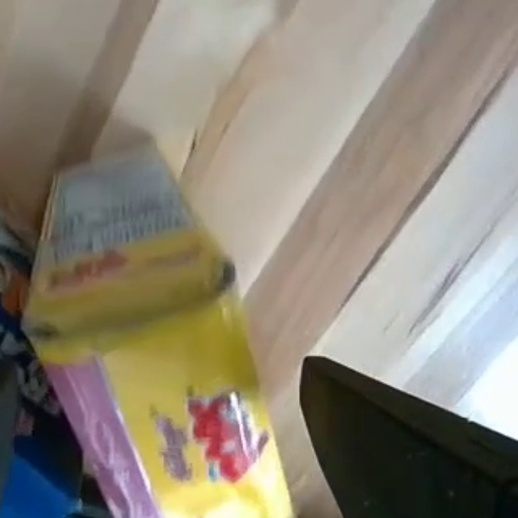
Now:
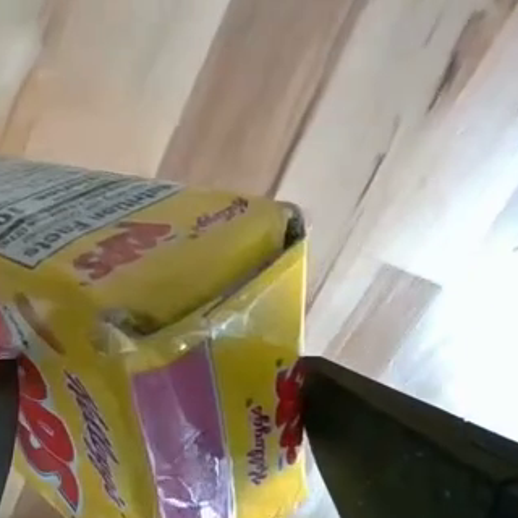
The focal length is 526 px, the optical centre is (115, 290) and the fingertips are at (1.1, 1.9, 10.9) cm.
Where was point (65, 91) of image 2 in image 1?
[285, 59]
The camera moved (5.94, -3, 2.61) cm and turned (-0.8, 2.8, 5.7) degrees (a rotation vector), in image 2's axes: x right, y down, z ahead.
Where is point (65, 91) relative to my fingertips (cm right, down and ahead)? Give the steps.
Match in image 1: (285, 59)
Lens distortion: small
With the camera's turn undone = (285, 59) rotated by (0.8, -2.8, -5.7) degrees = (234, 39)
Shift in x = 234 − 65 = 169 px
Pixels from centre = 234 − 115 = 119 px
Depth = (focal length × move right − pixels from centre × move ahead) ÷ shift = (526 × 5.94 − 119 × 2.61) ÷ 169 = (3124.44 − 310.59) ÷ 169 = 2813.85 ÷ 169 = 16.6 cm
Right of the camera = (x − centre x) × depth ÷ focal length = (65 − 115) × 16.6 ÷ 526 = -1.6 cm
Down from the camera = (y − centre y) × depth ÷ focal length = (91 − 290) × 16.6 ÷ 526 = -6.3 cm
Offset = (right, down, depth) − fingertips = (-1.6, -6.3, 16.6) − (1.1, 1.9, 10.9) = (-2.7, -8.2, 5.7) cm
Would the fingertips close on that exact spot? no
